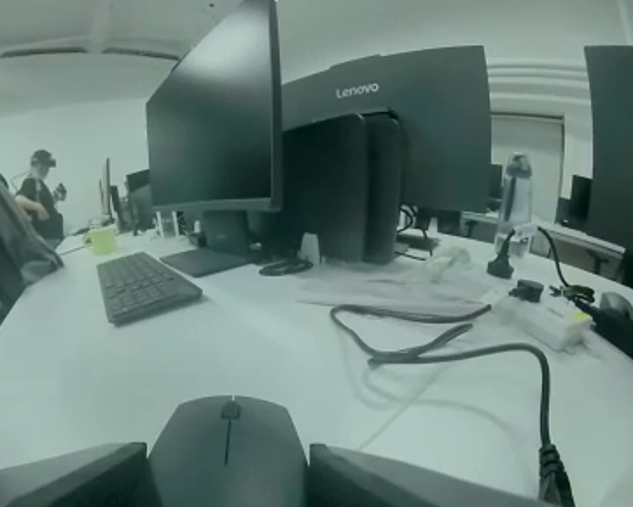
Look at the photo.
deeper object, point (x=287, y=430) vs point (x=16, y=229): Point (x=16, y=229)
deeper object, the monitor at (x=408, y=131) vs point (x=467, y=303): The monitor at (x=408, y=131)
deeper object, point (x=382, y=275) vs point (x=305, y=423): Point (x=382, y=275)
